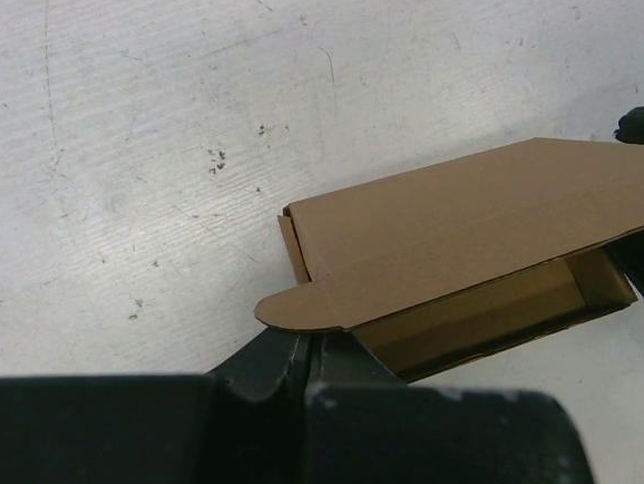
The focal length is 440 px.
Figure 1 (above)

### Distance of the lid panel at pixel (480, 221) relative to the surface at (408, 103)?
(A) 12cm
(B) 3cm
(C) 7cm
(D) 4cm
(A)

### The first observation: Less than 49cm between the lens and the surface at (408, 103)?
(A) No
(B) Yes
(B)

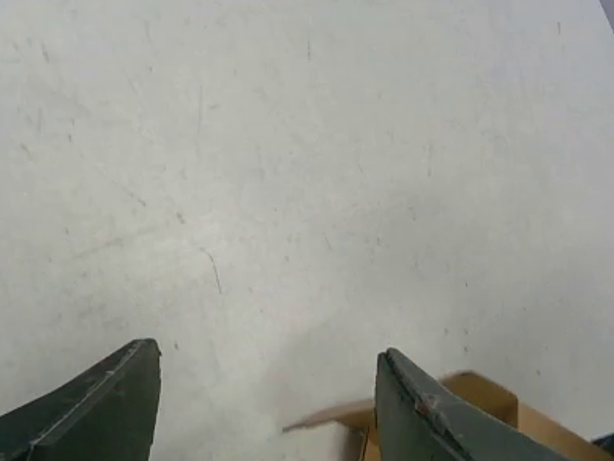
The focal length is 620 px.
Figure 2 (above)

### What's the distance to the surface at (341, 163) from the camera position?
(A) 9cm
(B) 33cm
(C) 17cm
(B)

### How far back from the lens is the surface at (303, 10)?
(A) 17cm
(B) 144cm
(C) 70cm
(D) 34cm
(D)

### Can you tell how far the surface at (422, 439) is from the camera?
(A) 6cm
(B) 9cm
(B)

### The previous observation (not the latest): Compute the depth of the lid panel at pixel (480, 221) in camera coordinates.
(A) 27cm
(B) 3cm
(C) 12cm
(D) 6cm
(C)

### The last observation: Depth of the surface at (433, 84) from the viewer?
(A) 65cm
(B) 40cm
(B)

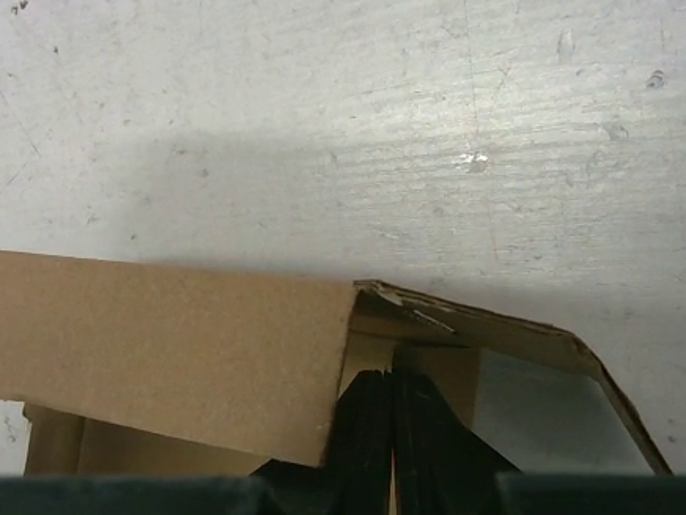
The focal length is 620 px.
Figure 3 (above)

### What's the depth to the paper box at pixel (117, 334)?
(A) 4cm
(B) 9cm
(B)

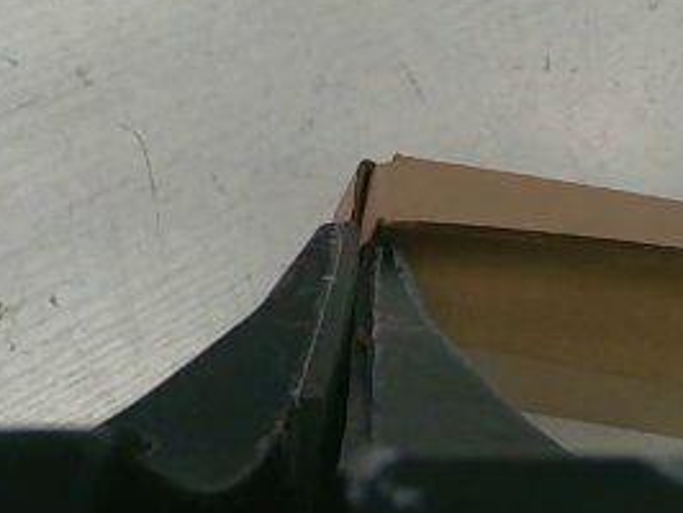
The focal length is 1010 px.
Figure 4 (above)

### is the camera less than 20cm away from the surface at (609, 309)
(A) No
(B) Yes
(B)

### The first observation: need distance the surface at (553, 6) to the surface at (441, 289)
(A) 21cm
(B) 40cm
(A)

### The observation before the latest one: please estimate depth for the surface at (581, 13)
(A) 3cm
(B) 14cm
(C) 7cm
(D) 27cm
(B)

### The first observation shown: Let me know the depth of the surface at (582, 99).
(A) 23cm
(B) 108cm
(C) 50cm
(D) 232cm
(A)

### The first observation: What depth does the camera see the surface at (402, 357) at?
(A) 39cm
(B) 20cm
(B)

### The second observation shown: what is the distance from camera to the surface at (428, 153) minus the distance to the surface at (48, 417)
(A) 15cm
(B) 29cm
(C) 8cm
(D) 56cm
(B)

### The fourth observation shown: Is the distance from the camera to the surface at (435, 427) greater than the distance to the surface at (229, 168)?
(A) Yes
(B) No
(B)

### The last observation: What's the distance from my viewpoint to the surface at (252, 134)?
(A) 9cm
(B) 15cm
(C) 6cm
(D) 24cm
(D)

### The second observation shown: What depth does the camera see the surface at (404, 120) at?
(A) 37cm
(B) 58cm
(A)

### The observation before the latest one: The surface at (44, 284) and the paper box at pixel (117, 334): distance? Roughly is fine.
2cm

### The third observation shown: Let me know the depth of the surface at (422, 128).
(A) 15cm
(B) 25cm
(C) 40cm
(A)

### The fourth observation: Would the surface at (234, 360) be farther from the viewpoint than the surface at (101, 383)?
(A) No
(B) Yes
(A)

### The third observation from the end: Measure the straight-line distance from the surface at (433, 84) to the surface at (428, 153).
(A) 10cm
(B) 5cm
(B)

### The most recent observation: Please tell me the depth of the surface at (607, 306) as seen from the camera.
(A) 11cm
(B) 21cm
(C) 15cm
(C)

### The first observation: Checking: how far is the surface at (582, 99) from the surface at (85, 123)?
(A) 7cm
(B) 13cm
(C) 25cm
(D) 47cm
(C)

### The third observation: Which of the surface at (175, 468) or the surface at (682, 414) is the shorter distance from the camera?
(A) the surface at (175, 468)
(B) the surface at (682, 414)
(B)

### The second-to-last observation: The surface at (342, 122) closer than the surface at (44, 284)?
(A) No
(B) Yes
(A)

